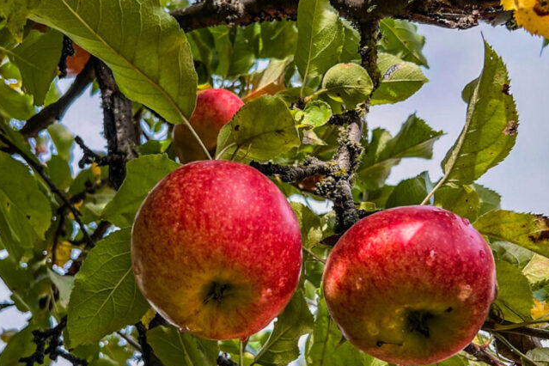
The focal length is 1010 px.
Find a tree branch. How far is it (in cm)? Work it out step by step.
Pixel: (350, 4)
Edges: (171, 12), (498, 2)
Apparent size = sqrt((498 - 171)**2 + (12 - 2)**2) = 327 px
Real size ~ 18.4 cm
Distance from the camera = focal length * real size / apparent size = 1010 * 18.4 / 327 = 56.8 cm
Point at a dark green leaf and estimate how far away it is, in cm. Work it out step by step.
Pixel: (105, 292)
Edges: (88, 343), (125, 228)
Apparent size = sqrt((125 - 88)**2 + (343 - 228)**2) = 121 px
Real size ~ 6.1 cm
Distance from the camera = focal length * real size / apparent size = 1010 * 6.1 / 121 = 50.9 cm
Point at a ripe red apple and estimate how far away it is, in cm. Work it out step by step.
Pixel: (216, 248)
Edges: (186, 164), (247, 335)
Apparent size = sqrt((247 - 186)**2 + (335 - 164)**2) = 182 px
Real size ~ 8.3 cm
Distance from the camera = focal length * real size / apparent size = 1010 * 8.3 / 182 = 46.1 cm
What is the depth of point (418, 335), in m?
0.474
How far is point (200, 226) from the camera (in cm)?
45.2
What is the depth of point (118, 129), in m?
0.705
